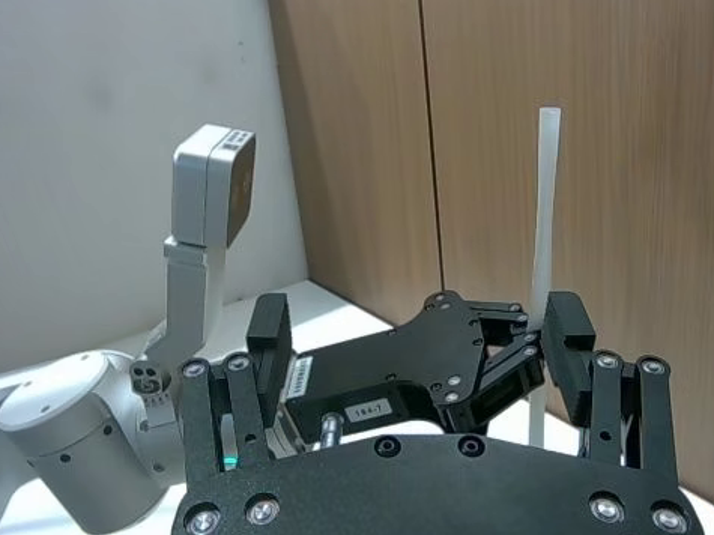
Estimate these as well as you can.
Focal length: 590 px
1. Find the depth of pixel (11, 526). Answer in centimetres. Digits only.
53.0
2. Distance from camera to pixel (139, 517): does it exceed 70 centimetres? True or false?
False.
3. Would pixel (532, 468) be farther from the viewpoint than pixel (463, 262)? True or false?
False.
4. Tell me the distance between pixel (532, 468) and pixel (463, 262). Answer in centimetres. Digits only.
51.8
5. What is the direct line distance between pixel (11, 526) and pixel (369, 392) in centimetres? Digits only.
43.6
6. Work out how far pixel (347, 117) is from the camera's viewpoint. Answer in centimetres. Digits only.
75.2
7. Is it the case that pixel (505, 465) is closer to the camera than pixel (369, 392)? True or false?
True.
